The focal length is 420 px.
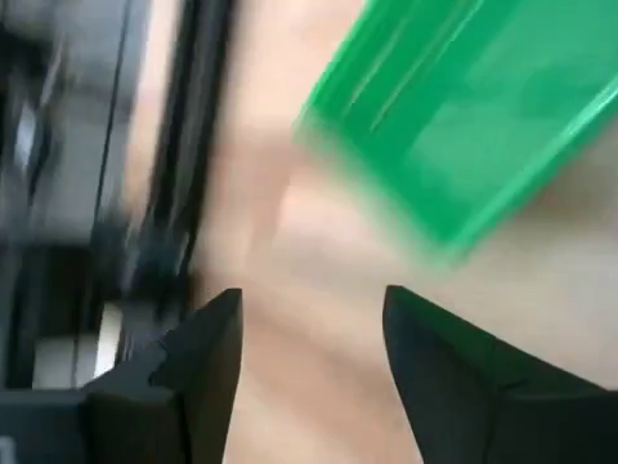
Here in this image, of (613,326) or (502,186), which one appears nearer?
(613,326)

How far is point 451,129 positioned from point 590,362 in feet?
0.445

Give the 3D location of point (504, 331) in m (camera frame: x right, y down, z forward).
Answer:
(0.100, 0.052, 0.224)

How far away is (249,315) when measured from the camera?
35.8cm

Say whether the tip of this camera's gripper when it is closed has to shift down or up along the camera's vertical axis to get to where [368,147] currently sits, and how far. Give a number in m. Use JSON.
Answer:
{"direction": "up", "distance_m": 0.071}

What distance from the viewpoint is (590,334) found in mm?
200

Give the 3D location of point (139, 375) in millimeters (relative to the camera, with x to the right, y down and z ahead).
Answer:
(-25, 21, 60)

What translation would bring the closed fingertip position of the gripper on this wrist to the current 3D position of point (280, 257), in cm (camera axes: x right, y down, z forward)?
(-2.5, 0.1, 22.6)

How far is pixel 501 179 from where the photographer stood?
0.746 feet

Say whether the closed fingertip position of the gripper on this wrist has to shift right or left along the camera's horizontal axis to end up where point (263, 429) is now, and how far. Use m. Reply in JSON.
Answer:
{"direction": "left", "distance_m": 0.039}

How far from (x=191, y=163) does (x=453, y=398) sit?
14.30 inches

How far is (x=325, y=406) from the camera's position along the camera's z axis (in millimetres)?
298

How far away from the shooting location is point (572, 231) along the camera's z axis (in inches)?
8.11

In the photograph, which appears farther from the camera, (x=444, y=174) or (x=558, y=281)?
(x=444, y=174)

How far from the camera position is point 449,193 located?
0.803 ft

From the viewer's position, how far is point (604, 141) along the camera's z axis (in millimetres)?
199

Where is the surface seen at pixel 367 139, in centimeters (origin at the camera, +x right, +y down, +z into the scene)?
(3.6, -5.7, 26.3)

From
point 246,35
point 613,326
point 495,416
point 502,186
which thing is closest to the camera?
point 495,416

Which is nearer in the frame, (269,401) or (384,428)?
(384,428)

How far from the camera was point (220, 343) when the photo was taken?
77mm

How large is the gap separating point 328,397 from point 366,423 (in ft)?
0.106

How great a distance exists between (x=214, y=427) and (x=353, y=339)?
21.7 centimetres

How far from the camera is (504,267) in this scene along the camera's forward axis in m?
0.225

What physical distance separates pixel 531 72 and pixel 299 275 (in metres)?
0.193

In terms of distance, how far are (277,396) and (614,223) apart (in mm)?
249

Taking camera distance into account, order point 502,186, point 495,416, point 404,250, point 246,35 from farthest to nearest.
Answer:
point 246,35 → point 404,250 → point 502,186 → point 495,416

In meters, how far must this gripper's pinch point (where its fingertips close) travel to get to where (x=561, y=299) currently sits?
0.154
